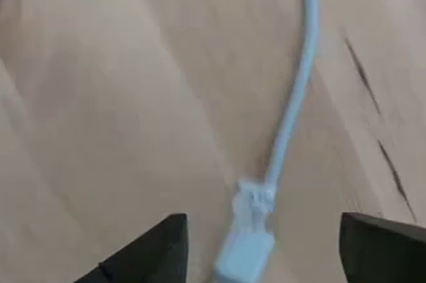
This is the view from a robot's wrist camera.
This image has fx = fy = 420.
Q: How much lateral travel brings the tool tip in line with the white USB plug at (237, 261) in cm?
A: 0.6 centimeters left
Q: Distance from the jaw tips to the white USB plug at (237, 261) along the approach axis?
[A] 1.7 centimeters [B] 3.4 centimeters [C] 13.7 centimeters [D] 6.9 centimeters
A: [A] 1.7 centimeters
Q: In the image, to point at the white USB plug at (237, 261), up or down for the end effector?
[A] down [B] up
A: [A] down
